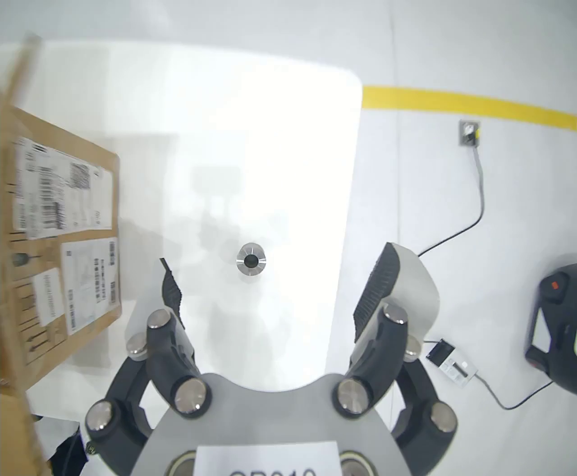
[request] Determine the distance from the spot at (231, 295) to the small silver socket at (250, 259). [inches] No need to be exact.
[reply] 3 inches.
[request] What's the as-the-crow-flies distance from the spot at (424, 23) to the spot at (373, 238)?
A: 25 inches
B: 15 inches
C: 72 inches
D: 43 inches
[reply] D: 43 inches
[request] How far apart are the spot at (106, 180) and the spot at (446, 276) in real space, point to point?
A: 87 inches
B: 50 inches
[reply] B: 50 inches
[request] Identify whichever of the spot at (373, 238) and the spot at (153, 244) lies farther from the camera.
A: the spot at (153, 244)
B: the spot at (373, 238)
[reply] B: the spot at (373, 238)
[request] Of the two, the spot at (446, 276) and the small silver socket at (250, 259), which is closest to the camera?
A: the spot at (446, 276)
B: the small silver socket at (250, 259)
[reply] B: the small silver socket at (250, 259)
